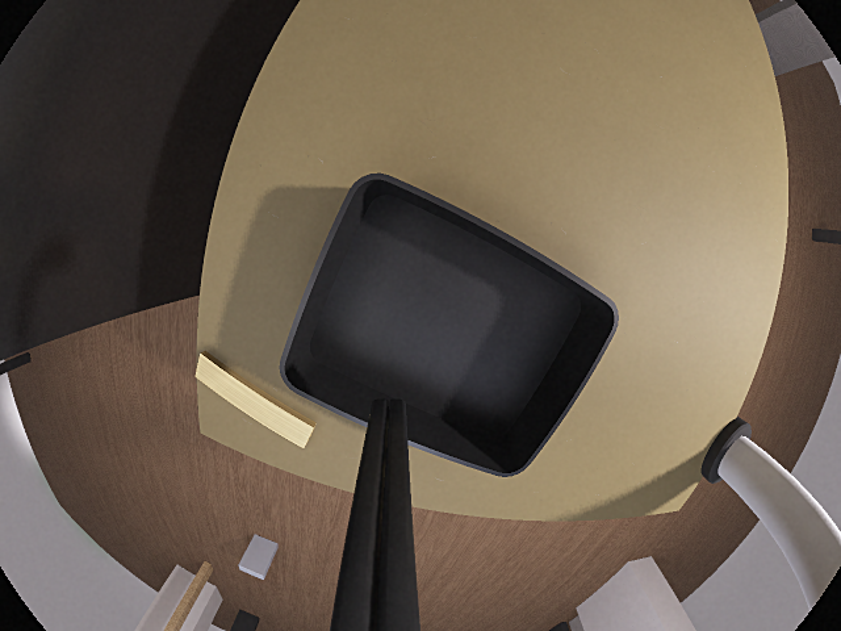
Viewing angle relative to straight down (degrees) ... 12
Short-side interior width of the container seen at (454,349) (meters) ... 0.12
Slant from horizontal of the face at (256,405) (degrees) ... 0
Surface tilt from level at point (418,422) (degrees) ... 90
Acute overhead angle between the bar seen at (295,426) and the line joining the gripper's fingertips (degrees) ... 29
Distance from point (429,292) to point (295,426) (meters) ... 0.14
